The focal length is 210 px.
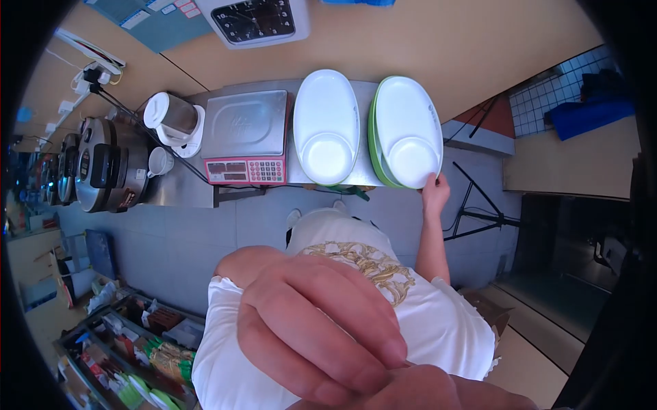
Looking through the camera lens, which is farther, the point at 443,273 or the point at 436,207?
the point at 436,207

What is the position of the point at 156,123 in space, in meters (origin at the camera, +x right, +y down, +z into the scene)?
(-0.551, -0.268, 0.470)

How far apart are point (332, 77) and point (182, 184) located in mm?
906

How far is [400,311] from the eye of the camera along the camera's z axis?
8.56 inches

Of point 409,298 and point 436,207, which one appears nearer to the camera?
point 409,298

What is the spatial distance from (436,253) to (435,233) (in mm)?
50

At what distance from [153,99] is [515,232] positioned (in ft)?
9.55

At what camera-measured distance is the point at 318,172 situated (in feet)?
1.98

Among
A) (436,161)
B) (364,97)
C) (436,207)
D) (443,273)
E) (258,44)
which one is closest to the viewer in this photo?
(258,44)

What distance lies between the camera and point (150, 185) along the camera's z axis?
2.358 ft

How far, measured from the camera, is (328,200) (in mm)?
1505

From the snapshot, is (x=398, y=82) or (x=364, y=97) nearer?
(x=398, y=82)

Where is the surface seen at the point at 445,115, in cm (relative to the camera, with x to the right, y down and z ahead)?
(60.3, -46.4, 87.9)

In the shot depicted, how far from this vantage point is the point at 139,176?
0.63m

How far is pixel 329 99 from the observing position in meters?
0.58

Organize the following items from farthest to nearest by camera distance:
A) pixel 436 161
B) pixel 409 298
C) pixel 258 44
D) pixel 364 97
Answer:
pixel 364 97 → pixel 436 161 → pixel 258 44 → pixel 409 298

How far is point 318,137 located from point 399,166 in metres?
0.25

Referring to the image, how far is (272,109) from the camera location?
23.62 inches

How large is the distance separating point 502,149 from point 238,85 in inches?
82.33

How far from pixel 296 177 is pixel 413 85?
516 millimetres

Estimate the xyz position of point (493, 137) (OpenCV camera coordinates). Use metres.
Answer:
(1.426, -0.592, 1.308)

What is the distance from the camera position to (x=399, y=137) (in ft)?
1.86

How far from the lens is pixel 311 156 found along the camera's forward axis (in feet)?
1.98
